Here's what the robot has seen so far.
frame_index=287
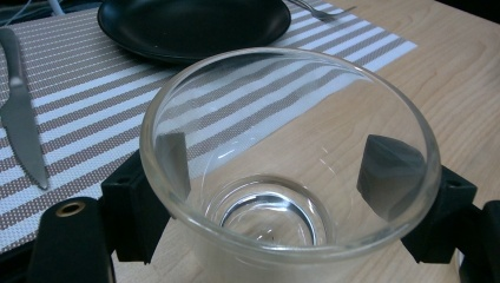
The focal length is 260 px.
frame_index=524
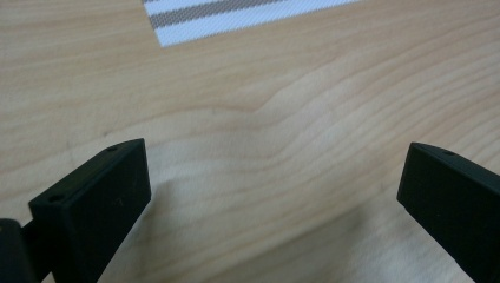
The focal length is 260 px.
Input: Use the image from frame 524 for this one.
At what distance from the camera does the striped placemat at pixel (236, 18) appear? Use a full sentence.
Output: The photo places the striped placemat at pixel (236, 18) at a depth of 15.0 cm.
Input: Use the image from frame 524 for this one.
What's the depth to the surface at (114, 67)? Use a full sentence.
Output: Measured from the camera, the surface at (114, 67) is 12.8 cm away.
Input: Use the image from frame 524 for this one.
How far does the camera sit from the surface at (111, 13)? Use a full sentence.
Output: Along the camera's viewing axis, the surface at (111, 13) is 14.4 cm out.
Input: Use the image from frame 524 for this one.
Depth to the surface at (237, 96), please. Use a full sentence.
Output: The distance from the camera to the surface at (237, 96) is 12.7 cm.
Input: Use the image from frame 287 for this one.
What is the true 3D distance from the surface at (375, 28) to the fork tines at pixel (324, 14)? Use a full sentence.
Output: From the surface at (375, 28) to the fork tines at pixel (324, 14) it is 7.3 cm.
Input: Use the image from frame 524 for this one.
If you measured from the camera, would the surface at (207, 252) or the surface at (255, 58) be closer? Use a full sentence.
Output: Comparing the surface at (207, 252) and the surface at (255, 58), the smaller distance from the camera belongs to the surface at (207, 252).
